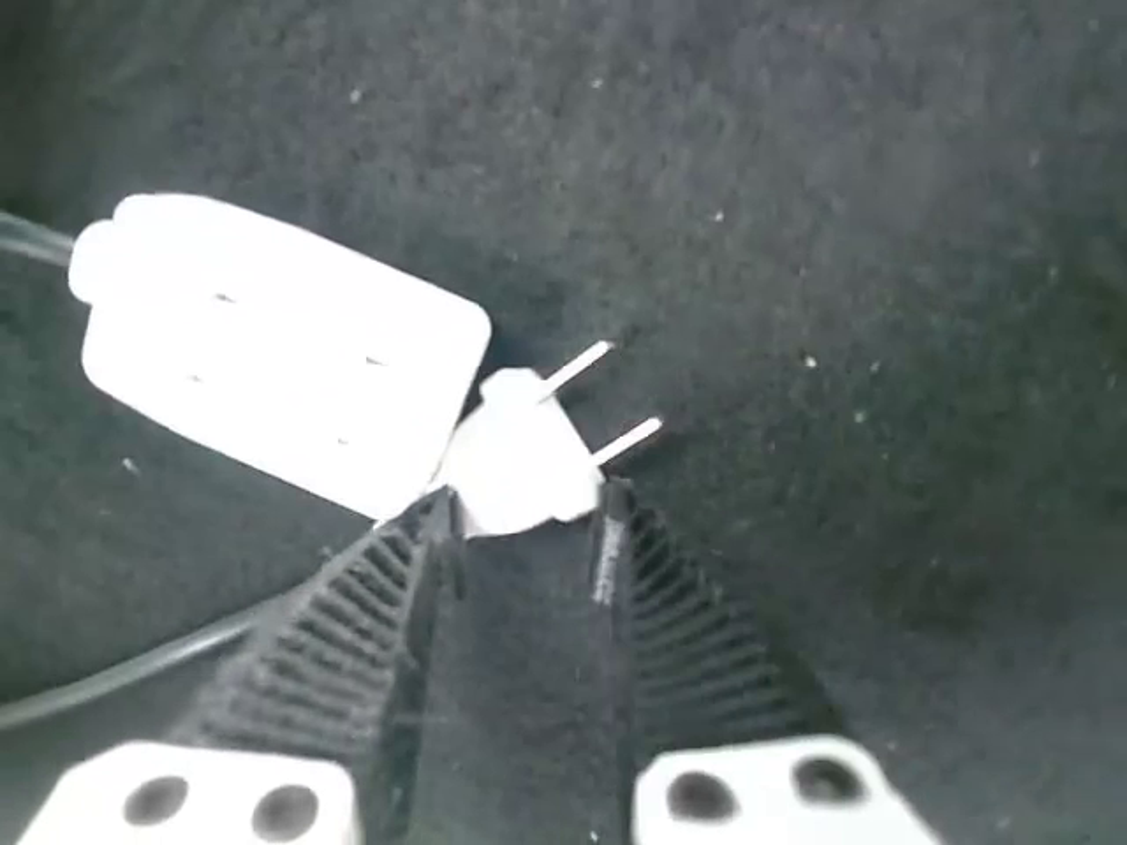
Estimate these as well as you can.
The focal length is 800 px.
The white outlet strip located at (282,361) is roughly 1.3 inches across.
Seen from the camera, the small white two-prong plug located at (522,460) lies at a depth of 4.6 inches.
